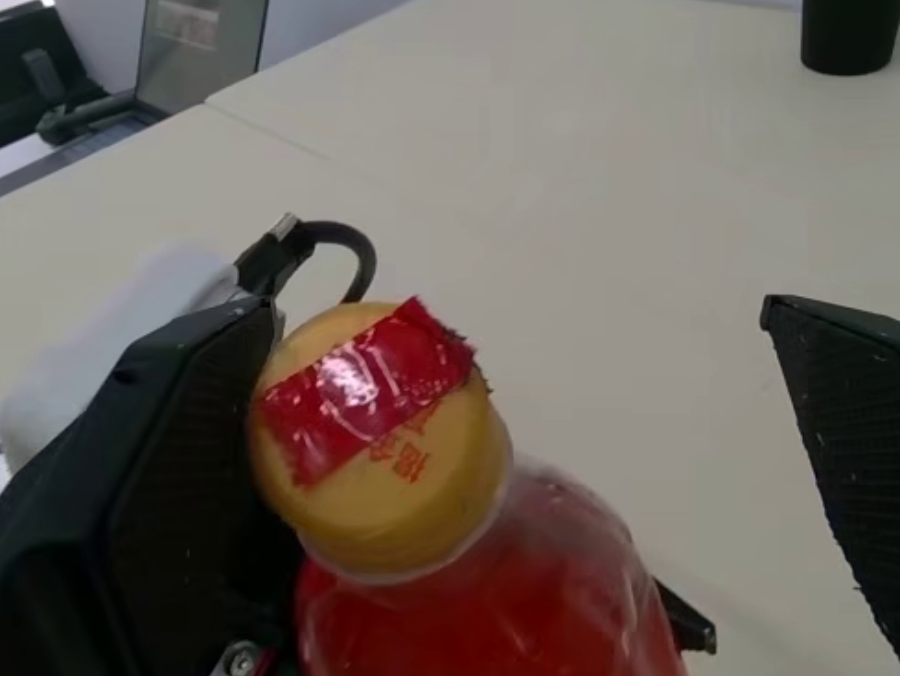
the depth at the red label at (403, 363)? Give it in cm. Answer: 8.4 centimeters
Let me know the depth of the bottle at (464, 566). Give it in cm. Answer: 9.0 centimeters
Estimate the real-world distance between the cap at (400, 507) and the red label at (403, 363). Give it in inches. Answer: 0.6 inches
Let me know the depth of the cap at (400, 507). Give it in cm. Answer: 8.0 centimeters
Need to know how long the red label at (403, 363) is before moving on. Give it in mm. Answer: 24 millimeters
